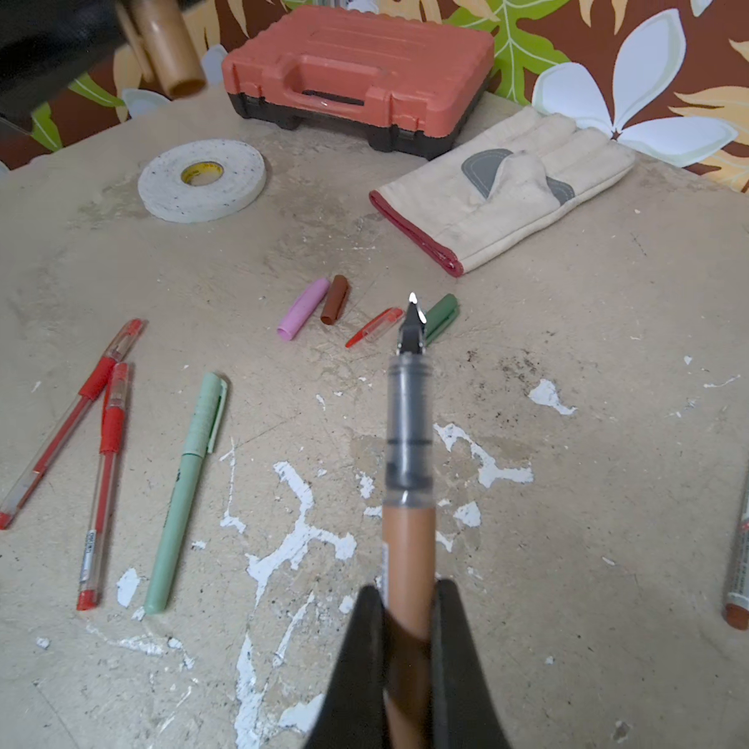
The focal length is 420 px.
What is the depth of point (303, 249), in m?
0.37
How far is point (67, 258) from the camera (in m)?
0.37
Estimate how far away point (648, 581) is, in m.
0.23
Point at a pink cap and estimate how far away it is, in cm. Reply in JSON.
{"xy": [303, 308], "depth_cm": 32.0}
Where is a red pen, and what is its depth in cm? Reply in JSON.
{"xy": [116, 352], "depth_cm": 30.3}
